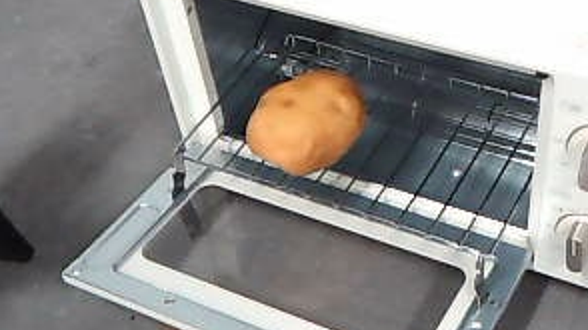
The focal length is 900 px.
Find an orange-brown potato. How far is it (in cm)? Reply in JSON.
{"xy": [311, 117], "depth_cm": 59.2}
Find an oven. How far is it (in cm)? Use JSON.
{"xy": [523, 25], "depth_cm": 53.0}
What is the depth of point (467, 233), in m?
0.64
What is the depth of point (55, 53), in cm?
88.3
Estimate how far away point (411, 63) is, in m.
0.72
